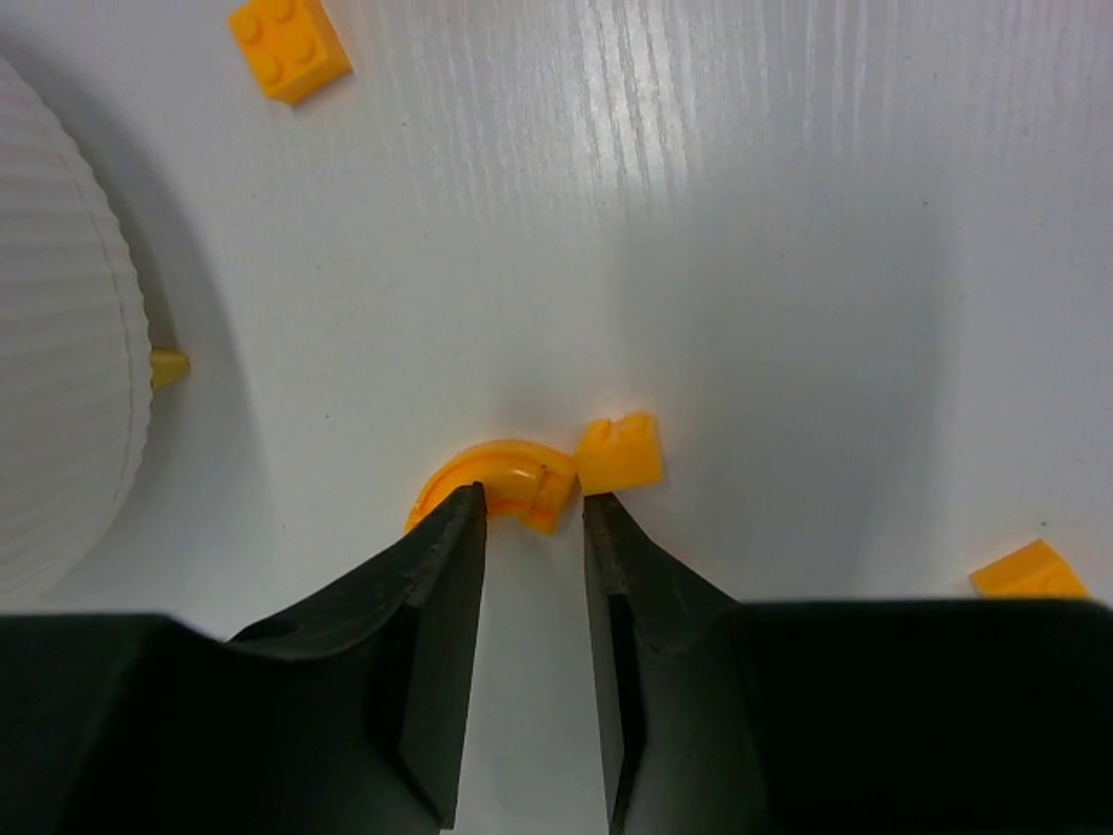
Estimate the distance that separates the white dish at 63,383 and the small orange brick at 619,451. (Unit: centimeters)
10.3 cm

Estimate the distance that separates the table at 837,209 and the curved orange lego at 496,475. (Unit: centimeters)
8.6 cm

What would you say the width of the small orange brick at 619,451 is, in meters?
0.018 m

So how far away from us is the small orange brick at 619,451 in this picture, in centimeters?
13.7 cm

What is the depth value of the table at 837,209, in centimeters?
12.6 cm

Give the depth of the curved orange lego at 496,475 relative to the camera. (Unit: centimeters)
14.8 cm

